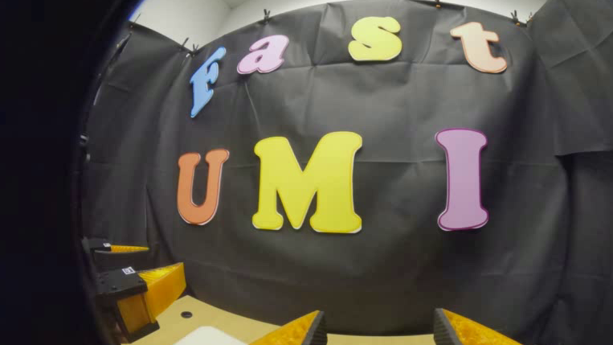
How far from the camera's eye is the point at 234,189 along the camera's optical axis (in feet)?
3.035

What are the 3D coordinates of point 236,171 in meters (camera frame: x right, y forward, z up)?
(-0.254, 0.935, 0.012)

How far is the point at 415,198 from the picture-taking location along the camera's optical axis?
0.695m

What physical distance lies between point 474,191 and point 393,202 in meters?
0.245

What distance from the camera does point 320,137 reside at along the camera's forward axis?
83.3 centimetres

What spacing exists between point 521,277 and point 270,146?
0.955m

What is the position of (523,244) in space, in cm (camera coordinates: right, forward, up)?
(65.4, 57.4, -22.9)

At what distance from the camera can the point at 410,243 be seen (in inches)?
26.90

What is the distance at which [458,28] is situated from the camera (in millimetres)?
774

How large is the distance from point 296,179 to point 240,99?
454mm

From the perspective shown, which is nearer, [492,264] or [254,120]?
[492,264]

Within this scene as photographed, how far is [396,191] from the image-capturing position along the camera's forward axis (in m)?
0.722

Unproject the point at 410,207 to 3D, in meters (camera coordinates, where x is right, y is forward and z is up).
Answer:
(0.294, 0.696, -0.106)

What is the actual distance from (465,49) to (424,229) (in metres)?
0.761

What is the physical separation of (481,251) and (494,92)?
594 millimetres

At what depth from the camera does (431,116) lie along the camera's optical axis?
2.419ft

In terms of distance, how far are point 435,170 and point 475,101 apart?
30.5cm

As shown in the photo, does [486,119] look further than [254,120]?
No

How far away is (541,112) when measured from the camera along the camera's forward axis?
2.081 ft

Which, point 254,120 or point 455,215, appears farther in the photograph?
point 254,120

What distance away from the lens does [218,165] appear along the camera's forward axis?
0.967 metres
